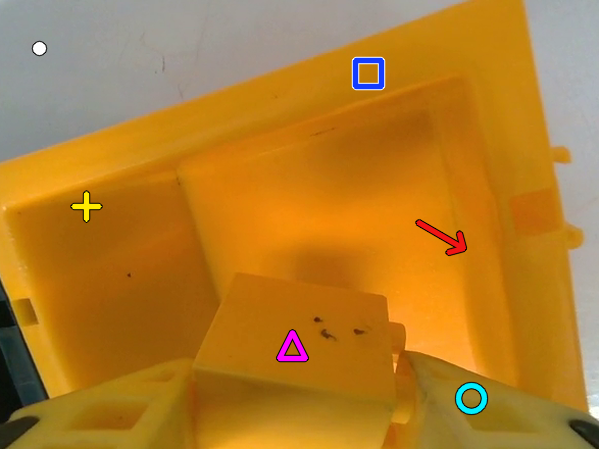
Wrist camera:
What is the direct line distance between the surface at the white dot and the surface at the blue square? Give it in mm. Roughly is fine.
164 millimeters

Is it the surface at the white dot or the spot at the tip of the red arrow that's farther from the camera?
The surface at the white dot

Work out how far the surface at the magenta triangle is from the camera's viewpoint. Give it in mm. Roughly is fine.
84 millimeters

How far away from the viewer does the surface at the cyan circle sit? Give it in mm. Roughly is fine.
71 millimeters

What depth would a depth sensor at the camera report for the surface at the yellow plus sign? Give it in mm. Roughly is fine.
113 millimeters

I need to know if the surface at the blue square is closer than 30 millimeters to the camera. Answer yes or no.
No

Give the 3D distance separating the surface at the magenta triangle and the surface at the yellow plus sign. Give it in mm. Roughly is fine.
73 millimeters

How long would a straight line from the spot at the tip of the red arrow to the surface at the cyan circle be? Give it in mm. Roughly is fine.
70 millimeters

